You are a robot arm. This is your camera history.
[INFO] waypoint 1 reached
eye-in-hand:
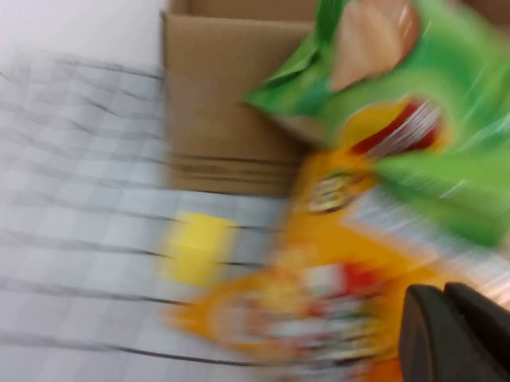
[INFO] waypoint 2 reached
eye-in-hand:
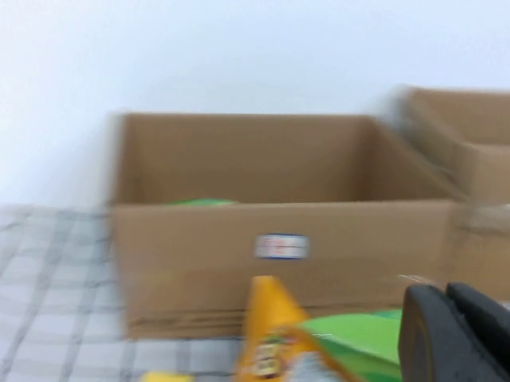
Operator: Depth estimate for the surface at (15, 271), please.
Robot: 20.9 inches.
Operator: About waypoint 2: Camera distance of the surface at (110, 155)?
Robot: 23.7 inches.
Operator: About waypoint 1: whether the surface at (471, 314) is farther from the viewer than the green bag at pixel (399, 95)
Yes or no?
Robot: No.
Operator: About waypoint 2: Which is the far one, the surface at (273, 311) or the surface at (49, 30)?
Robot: The surface at (49, 30).
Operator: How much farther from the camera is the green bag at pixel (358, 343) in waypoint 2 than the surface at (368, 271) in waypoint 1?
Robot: 2.7 inches.
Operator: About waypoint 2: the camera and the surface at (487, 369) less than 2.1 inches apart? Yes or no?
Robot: No.
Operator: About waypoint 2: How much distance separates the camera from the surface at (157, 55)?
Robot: 21.5 inches.
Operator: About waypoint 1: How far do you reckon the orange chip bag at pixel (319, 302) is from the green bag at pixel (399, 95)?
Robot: 4.9 inches.
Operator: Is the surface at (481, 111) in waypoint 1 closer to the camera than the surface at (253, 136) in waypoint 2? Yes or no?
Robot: Yes.
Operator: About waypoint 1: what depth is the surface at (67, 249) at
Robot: 14.0 inches.
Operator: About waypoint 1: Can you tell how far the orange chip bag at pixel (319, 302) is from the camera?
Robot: 10.5 inches.
